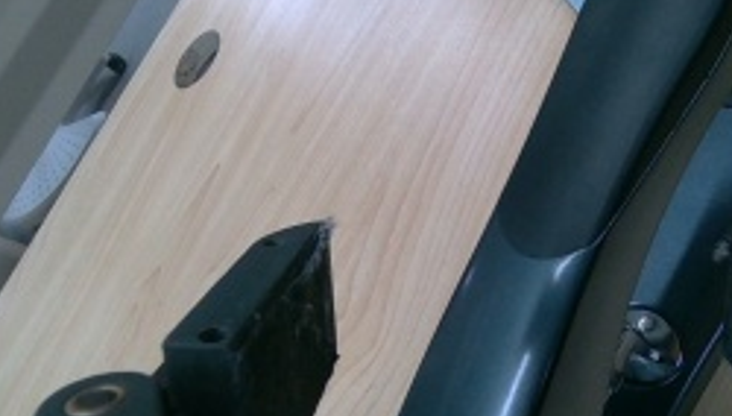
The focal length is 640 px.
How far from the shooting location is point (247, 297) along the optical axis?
82 millimetres

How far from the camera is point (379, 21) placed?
0.367 meters

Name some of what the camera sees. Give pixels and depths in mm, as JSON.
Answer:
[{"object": "black stapler", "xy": [622, 127], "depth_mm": 124}]

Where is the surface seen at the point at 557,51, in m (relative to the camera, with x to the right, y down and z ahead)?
(0.084, -0.069, 0.273)

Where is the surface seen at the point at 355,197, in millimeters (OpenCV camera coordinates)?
(-4, -5, 319)

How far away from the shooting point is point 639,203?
125 millimetres

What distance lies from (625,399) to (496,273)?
7.6 cm

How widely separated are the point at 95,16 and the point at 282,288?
61.82 inches

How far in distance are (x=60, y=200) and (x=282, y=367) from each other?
509mm

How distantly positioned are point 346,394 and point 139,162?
0.925 feet

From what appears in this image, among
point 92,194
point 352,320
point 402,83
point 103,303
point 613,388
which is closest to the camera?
point 613,388

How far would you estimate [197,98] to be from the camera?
469mm

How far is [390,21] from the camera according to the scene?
36.0 cm

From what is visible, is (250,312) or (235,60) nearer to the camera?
(250,312)

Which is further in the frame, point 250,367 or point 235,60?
point 235,60

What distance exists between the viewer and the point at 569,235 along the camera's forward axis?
0.127 metres

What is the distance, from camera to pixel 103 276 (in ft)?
1.466

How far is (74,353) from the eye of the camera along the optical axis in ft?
1.412
